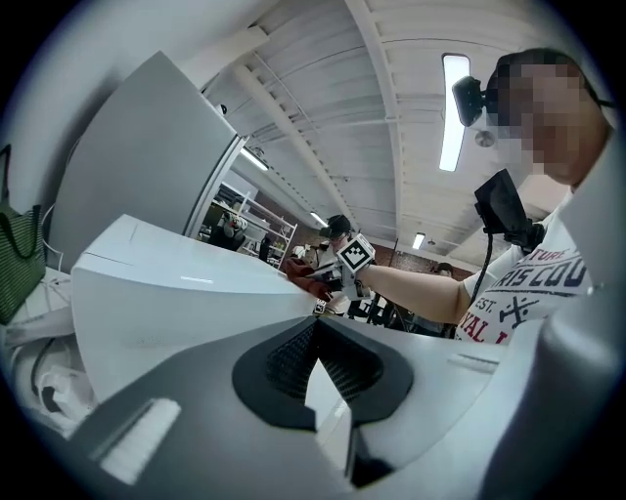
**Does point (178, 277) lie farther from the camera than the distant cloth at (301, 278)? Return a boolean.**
false

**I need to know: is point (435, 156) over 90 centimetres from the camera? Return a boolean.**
true

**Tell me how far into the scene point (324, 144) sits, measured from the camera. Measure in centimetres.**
Maybe 213 centimetres.

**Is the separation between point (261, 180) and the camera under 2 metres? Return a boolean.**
false

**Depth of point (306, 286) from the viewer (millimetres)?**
I'd say 375 millimetres.

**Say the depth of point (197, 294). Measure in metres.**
The camera is 0.13 metres from point (197, 294).

